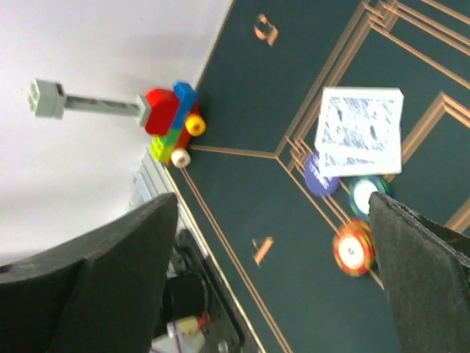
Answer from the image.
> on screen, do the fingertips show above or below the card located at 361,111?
Below
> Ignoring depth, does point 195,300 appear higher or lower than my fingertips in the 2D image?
Lower
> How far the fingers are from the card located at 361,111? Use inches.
Approx. 9.1 in
